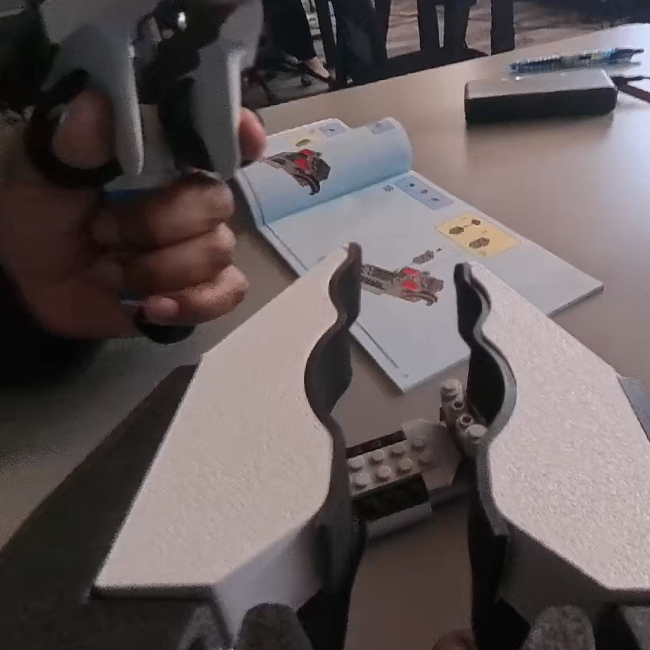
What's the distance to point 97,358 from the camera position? The estimated depth of point 97,358 from the camera is 0.324 metres.
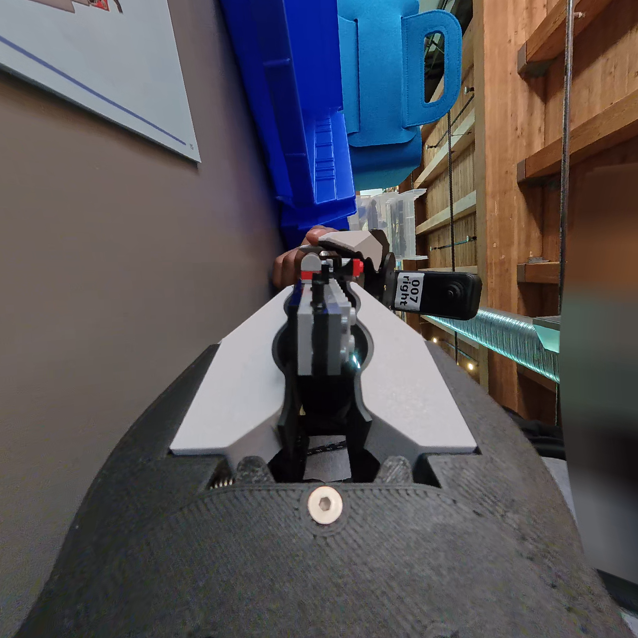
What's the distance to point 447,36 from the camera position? The estimated depth of point 447,36 from the camera is 0.492 metres.
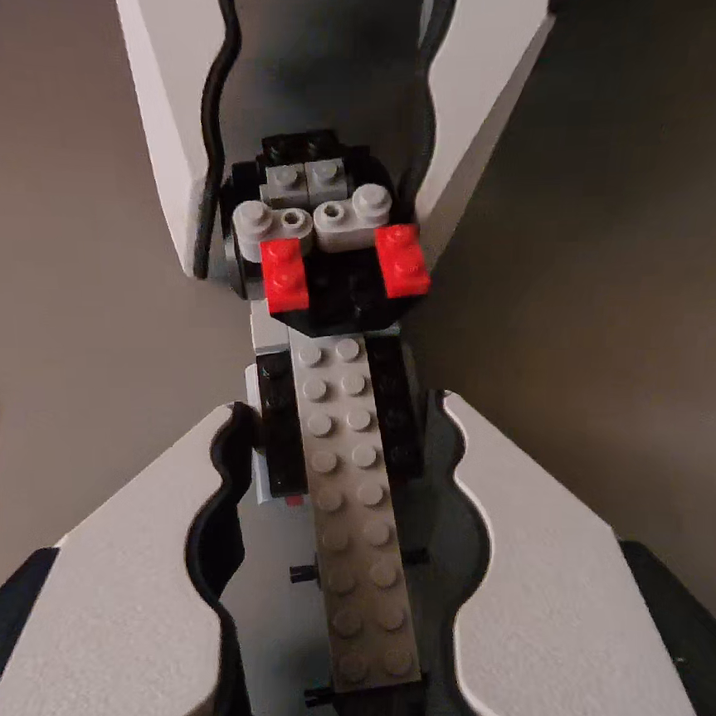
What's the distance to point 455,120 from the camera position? The estimated depth of point 455,120 from the camera is 0.150 metres.
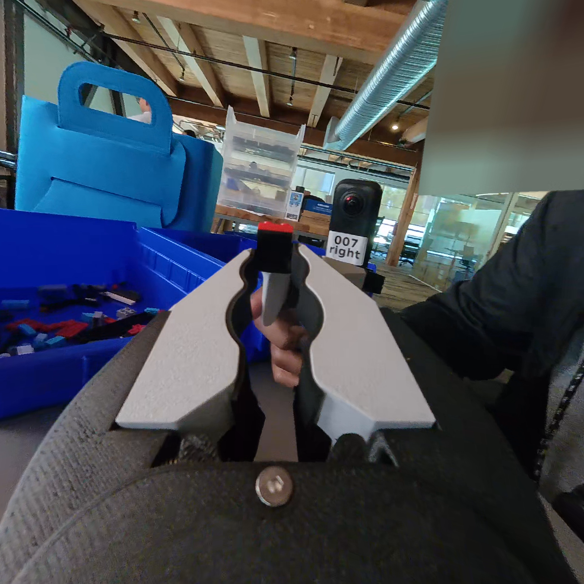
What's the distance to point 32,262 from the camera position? The estimated depth of point 32,262 from the camera is 0.379 metres.
